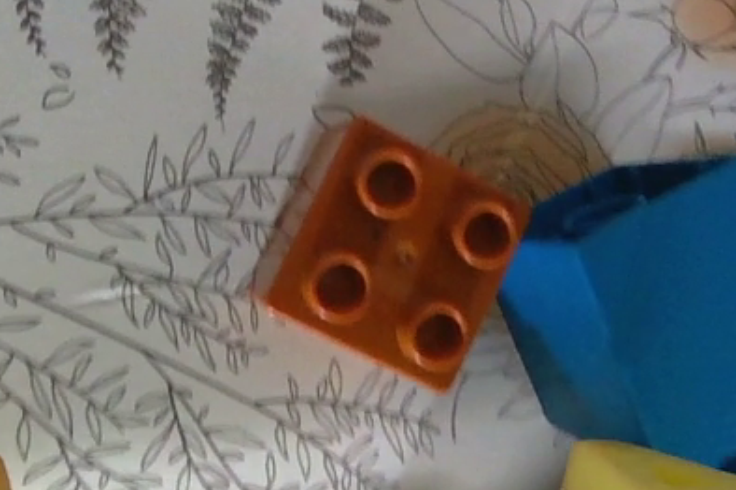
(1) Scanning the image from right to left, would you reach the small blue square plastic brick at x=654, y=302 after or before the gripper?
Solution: before
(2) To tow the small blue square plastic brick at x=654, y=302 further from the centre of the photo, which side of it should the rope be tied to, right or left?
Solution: right
